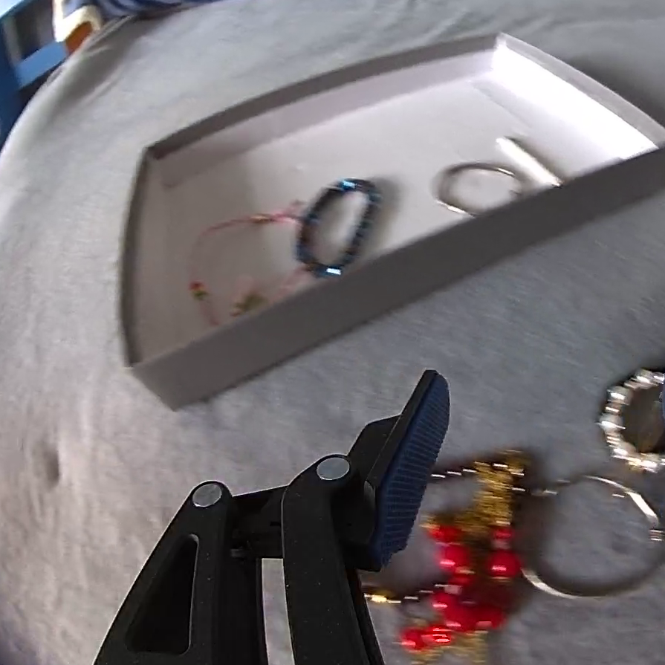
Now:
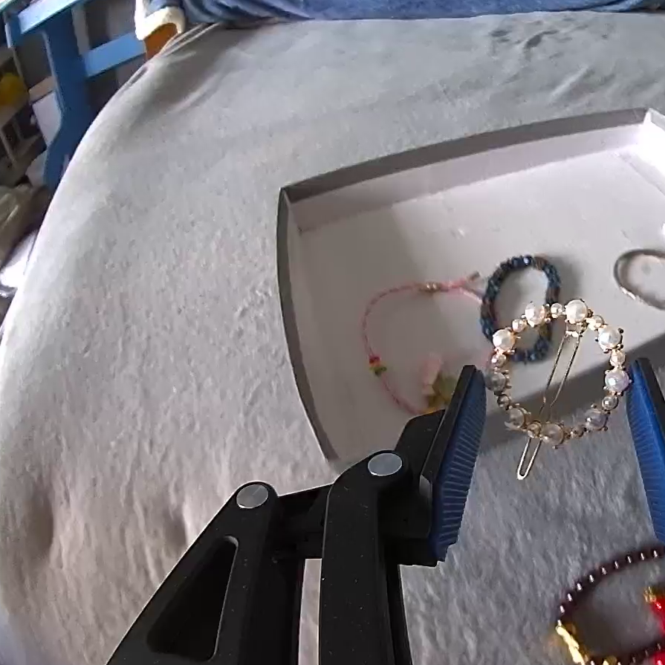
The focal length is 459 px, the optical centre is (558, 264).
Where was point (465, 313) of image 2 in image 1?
[284, 238]
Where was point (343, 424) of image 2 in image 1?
[169, 348]
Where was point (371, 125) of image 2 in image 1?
[246, 87]
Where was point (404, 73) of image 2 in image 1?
[288, 36]
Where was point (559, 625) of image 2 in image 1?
hidden
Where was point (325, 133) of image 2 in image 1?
[206, 100]
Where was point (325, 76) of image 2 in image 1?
[217, 50]
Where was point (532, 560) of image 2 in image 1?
hidden
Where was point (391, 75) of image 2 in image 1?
[276, 40]
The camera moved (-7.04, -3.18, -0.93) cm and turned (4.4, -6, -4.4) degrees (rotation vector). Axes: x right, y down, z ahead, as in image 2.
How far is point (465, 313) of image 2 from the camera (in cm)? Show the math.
Same point in image 1: (284, 238)
Lens distortion: too large to triangulate
Depth by eye: about 23.2 cm
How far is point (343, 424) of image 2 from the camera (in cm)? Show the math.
Same point in image 1: (169, 348)
Lens distortion: too large to triangulate
Depth by eye: about 17.3 cm
